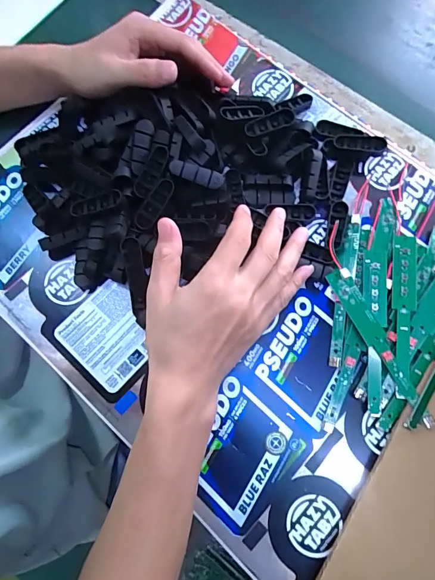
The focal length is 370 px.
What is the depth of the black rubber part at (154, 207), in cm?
32.7
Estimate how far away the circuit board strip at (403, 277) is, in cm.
32.7
